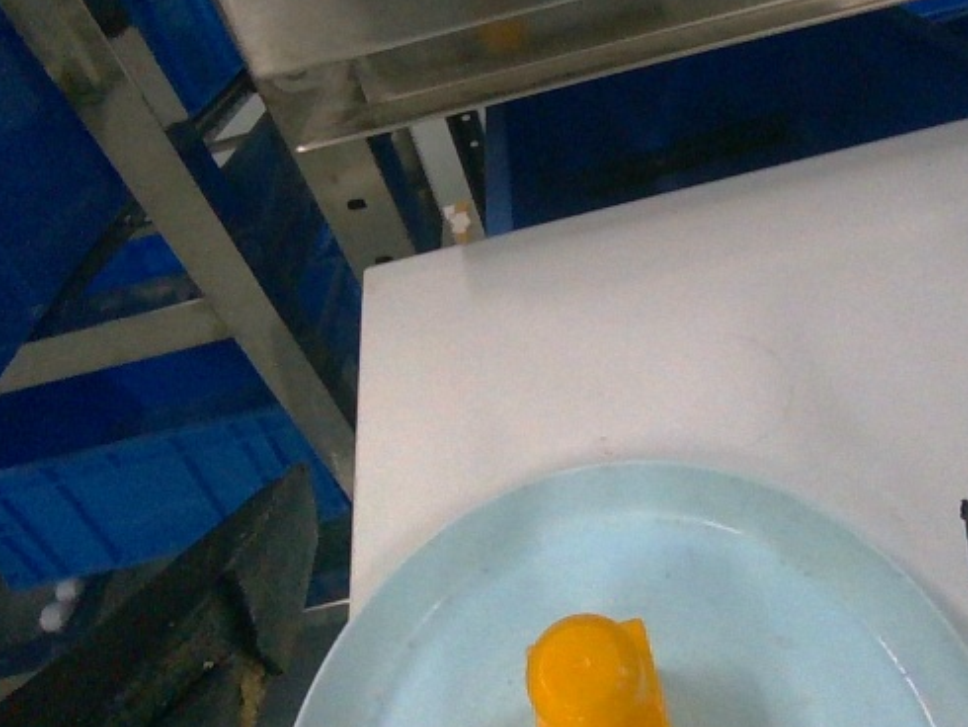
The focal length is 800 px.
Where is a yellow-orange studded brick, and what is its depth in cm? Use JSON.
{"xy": [599, 704], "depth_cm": 16.7}
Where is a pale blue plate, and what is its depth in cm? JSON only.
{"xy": [808, 627], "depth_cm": 22.5}
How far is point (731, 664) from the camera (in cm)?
22.3
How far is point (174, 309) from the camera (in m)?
0.514
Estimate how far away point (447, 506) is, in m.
0.280
